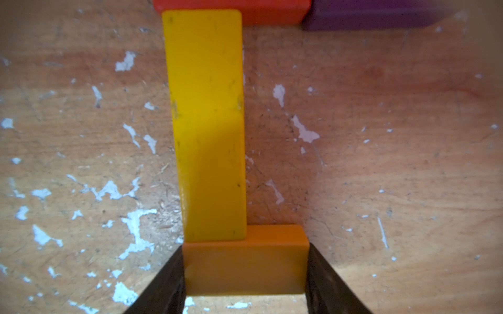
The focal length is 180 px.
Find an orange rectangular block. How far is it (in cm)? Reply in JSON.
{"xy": [261, 264], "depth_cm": 8.4}
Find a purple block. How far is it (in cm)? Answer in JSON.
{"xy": [332, 14], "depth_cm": 6.8}
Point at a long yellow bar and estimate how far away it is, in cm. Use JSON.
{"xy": [201, 33], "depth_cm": 6.7}
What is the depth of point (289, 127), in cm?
8.9
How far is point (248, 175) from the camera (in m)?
0.093
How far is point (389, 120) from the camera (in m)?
0.089
